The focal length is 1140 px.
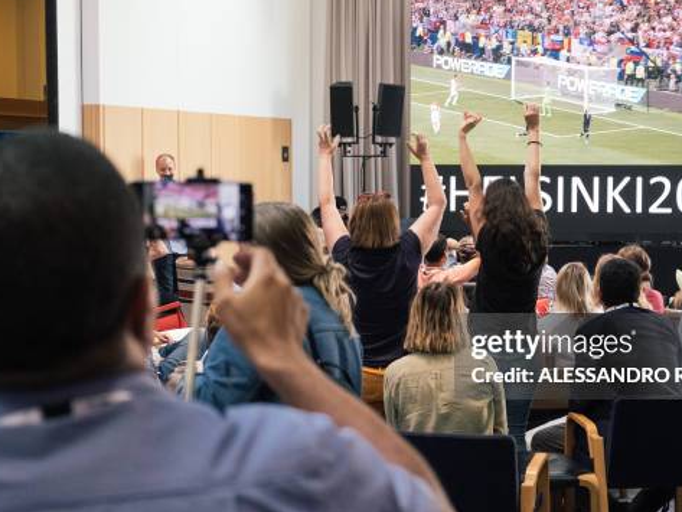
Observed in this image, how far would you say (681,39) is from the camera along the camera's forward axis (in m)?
11.7

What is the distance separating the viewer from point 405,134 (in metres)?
12.5

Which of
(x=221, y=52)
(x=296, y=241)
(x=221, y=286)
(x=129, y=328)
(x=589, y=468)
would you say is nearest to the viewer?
(x=129, y=328)

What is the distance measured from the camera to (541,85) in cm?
1209

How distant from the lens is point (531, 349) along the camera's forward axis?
4.64m

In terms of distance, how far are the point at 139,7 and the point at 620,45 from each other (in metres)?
5.31

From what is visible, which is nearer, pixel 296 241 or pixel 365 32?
pixel 296 241

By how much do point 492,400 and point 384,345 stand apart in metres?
0.66

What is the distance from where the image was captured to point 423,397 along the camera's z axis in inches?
157

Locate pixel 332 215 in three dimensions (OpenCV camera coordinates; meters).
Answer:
(-0.03, -0.15, 4.39)

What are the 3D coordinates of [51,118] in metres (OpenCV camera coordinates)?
(-2.10, -0.99, 8.36)

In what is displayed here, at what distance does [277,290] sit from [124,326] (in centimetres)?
21

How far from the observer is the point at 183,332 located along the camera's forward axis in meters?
4.50

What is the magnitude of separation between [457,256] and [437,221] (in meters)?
3.16

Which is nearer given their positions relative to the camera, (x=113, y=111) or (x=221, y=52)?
(x=113, y=111)

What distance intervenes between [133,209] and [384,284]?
11.7 feet

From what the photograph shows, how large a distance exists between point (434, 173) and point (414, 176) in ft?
25.9

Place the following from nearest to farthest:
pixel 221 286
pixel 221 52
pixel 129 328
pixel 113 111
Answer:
pixel 129 328
pixel 221 286
pixel 113 111
pixel 221 52

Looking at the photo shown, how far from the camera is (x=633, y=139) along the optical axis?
11878mm

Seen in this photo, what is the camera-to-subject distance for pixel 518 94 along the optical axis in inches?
479

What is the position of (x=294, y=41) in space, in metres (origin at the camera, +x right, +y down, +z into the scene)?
(-0.50, -2.34, 12.47)

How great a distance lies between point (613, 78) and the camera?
11901 mm

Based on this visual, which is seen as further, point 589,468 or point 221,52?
point 221,52
